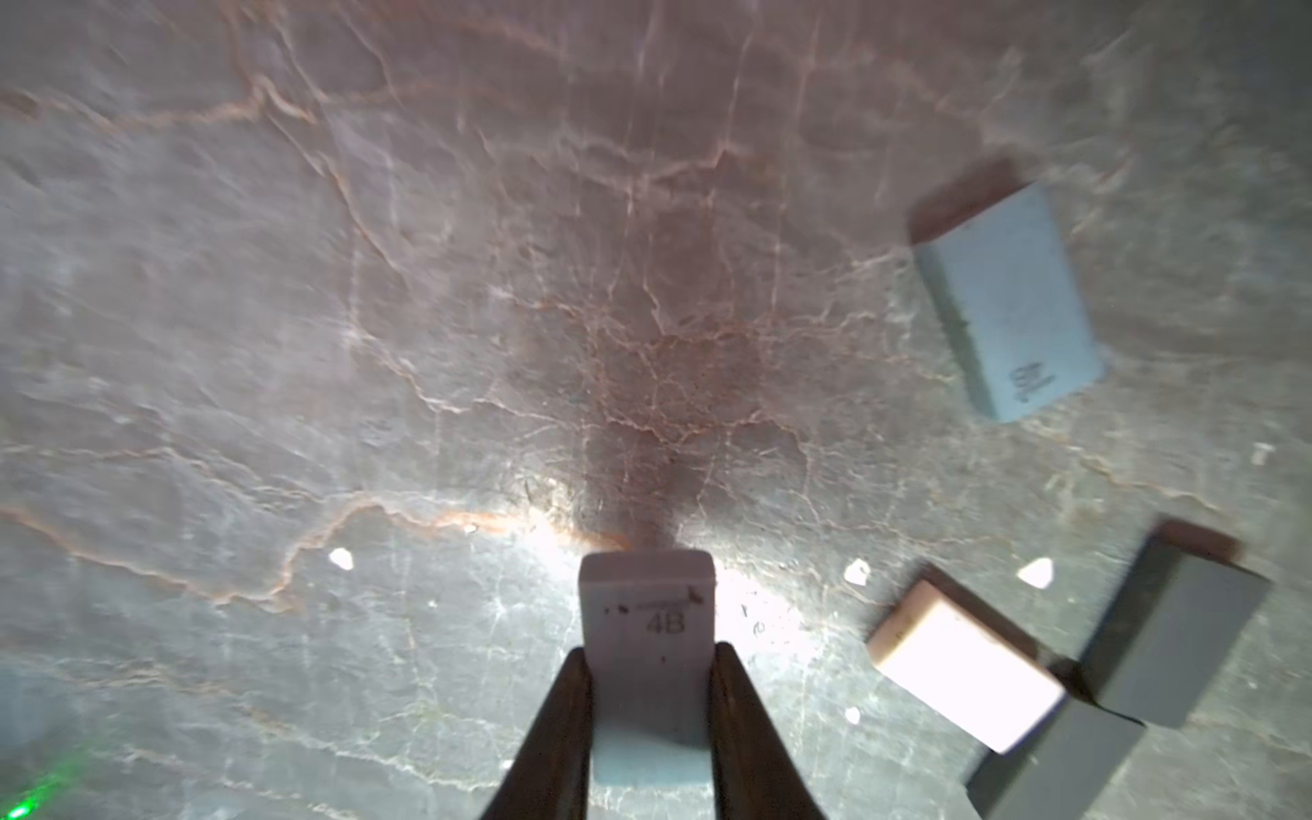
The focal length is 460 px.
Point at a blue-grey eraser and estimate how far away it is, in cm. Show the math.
Position in the image: (995, 268)
Endpoints: (975, 215), (1049, 402)
Size in the image = √((1049 - 975)² + (402 - 215)²) = 201 px
Physical size ≈ 4.4 cm
Depth = focal length × physical size / size in the image = 460 × 4.4 / 201 = 10.1 cm
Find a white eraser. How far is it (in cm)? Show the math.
Position in the image: (931, 647)
Endpoints: (890, 616), (1035, 724)
Size in the image = √((1035 - 890)² + (724 - 616)²) = 181 px
Physical size ≈ 4.7 cm
Depth = focal length × physical size / size in the image = 460 × 4.7 / 181 = 11.9 cm
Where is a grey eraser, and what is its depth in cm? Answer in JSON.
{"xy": [1045, 781], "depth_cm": 12.8}
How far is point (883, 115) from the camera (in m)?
0.10
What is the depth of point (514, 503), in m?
0.12
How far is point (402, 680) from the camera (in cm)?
13.7
